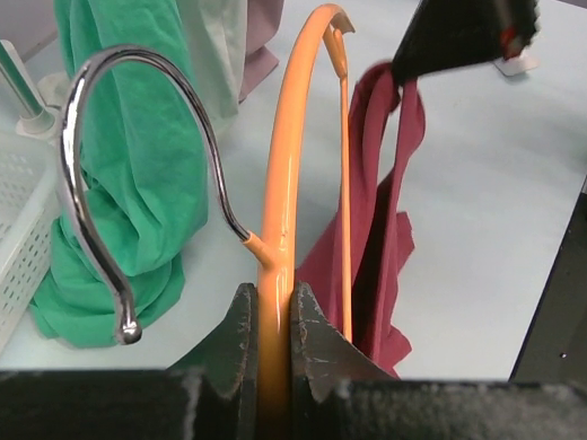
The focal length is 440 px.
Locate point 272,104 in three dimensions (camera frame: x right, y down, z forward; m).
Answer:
(-0.027, -0.145, 0.561)

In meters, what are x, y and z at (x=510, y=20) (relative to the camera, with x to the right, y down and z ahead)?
(0.129, -0.118, 0.270)

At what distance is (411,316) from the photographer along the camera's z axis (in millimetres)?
412

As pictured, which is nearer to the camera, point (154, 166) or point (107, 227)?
point (154, 166)

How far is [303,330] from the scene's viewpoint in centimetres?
10.0

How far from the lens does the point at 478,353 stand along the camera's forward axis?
1.290 ft

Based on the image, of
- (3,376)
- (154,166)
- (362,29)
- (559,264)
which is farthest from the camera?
(362,29)

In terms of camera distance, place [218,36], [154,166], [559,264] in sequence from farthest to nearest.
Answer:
1. [559,264]
2. [218,36]
3. [154,166]

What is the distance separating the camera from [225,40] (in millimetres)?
414

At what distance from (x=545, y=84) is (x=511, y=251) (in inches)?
10.18

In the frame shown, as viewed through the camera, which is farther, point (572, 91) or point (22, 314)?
point (572, 91)

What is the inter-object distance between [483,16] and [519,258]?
0.254 m

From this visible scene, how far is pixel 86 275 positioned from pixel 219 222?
0.142 meters

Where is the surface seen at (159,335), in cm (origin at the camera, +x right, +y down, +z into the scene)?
(-12.5, 10.8, 40.4)

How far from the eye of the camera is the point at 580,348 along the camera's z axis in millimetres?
392

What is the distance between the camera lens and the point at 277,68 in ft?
1.955

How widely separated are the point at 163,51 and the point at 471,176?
36.0 centimetres

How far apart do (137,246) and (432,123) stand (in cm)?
37.1

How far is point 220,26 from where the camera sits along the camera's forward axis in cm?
40.3

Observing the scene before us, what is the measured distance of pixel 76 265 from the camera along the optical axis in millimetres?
388

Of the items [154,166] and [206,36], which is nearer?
[154,166]

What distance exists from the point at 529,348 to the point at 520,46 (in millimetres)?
261

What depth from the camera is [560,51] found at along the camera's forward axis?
605 millimetres
